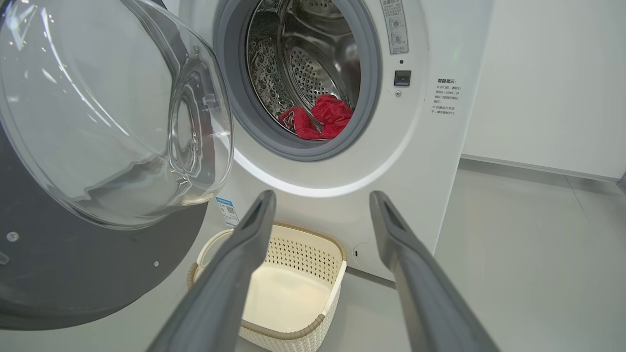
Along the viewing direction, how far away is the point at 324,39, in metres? 0.690
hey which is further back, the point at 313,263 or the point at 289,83 point at 289,83
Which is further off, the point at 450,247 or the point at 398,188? point at 450,247
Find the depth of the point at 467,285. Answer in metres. 0.564
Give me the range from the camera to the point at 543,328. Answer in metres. 0.465
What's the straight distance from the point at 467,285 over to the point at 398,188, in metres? 0.357
